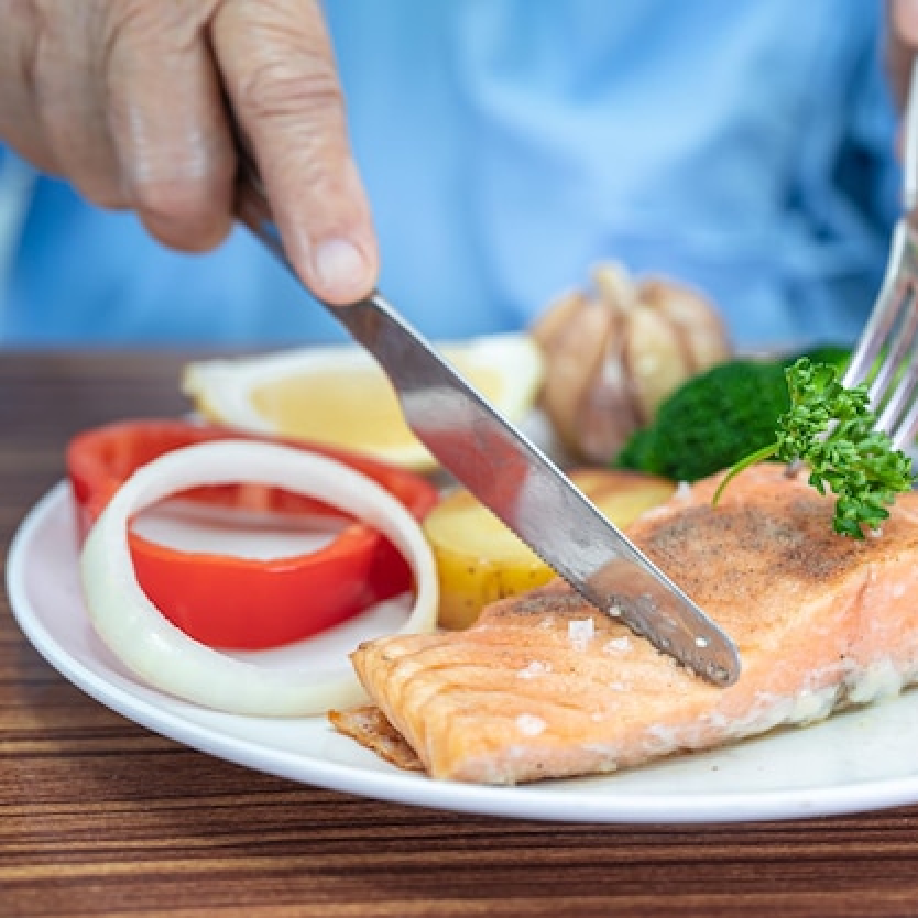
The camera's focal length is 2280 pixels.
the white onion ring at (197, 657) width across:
2.8 inches
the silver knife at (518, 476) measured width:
0.6 inches
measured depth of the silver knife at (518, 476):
18.8 inches
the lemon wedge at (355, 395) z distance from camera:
25.0 inches
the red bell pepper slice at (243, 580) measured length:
3.0 inches
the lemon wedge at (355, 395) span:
3.8 inches
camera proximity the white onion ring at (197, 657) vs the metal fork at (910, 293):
the white onion ring
